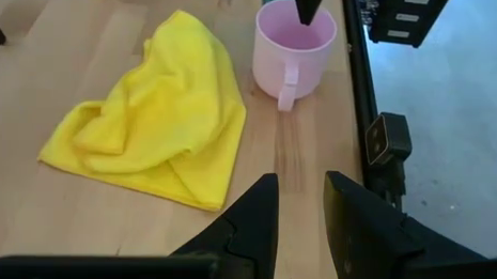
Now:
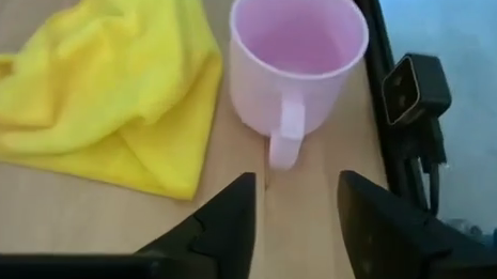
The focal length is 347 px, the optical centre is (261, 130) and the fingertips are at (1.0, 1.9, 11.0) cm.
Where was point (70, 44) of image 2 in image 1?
[137, 95]
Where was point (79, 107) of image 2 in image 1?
[141, 141]
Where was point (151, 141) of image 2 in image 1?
[191, 168]
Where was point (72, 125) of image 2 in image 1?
[136, 154]
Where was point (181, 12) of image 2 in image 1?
[216, 75]
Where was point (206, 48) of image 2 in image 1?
[234, 103]
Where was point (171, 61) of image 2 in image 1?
[208, 111]
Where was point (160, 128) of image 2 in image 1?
[199, 159]
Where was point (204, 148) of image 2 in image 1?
[230, 175]
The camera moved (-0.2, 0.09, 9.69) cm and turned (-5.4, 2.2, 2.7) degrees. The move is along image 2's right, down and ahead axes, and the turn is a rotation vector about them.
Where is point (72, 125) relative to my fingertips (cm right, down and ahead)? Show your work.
In image 1: (136, 154)
Lens distortion: small
Without the rotation = (136, 154) rotated by (5.4, -2.2, -2.7) degrees = (122, 128)
Disparity in x = 122 − 72 = 50 px
Pixels from centre = 122 − 261 = -139 px
Depth = (focal length × move right − pixels from centre × move ahead) / disparity = (347 × (-0.2) − (-139) × 9.69) / 50 = (-69.4 − (-1346.91)) / 50 = 1277.51 / 50 = 25.6 cm
Right of the camera ≈ -14.1 cm
Down from the camera ≈ -0.4 cm
Offset = (right, down, depth) − fingertips = (-14.1, -0.4, 25.6) − (1.0, 1.9, 11.0) = (-15.1, -2.3, 14.6) cm
Between the fingers? no
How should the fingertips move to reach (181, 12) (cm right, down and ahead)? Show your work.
In image 1: (216, 75)
Lens distortion: small
Without the rotation = (216, 75) rotated by (5.4, -2.2, -2.7) degrees = (198, 43)
Disparity in y = 43 − 12 = 31 px
Pixels from centre = 43 − 130 = -87 px
Depth = (focal length × move down − pixels from centre × move ahead) / disparity = (347 × 0.09 − (-87) × 9.69) / 31 = (31.23 − (-843.03)) / 31 = 874.26 / 31 = 28.2 cm
Right of the camera = (x − centre x) × depth / focal length = (181 − 261) × 28.2 / 347 = -6.5 cm
Down from the camera = (y − centre y) × depth / focal length = (12 − 130) × 28.2 / 347 = -9.6 cm
Offset = (right, down, depth) − fingertips = (-6.5, -9.6, 28.2) − (1.0, 1.9, 11.0) = (-7.5, -11.5, 17.2) cm
Between the fingers? no
